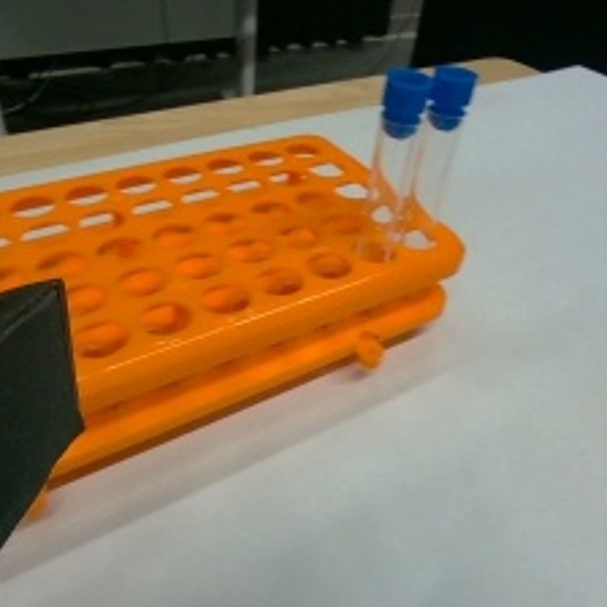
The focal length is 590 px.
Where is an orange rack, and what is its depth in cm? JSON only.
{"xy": [201, 247], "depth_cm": 23.4}
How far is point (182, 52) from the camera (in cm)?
219.5
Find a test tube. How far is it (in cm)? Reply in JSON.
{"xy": [410, 85], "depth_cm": 19.3}
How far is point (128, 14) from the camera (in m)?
1.62
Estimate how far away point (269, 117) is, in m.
0.50
